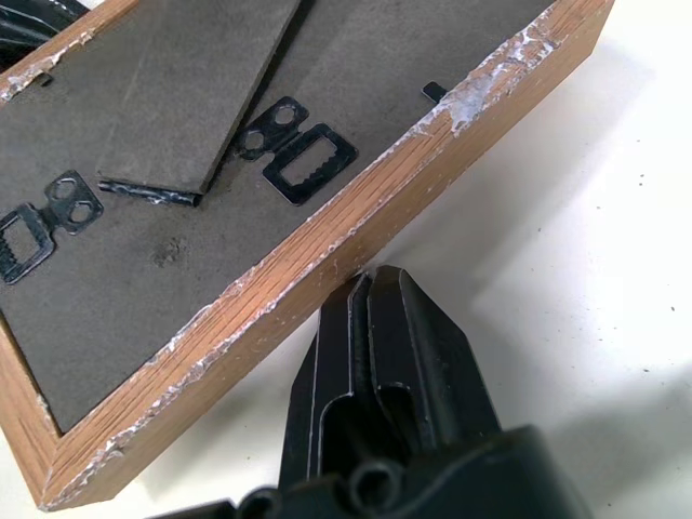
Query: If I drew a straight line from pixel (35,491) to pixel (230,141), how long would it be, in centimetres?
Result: Approx. 8.8 cm
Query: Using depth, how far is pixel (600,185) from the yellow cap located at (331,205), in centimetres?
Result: There isn't a yellow cap in this view.
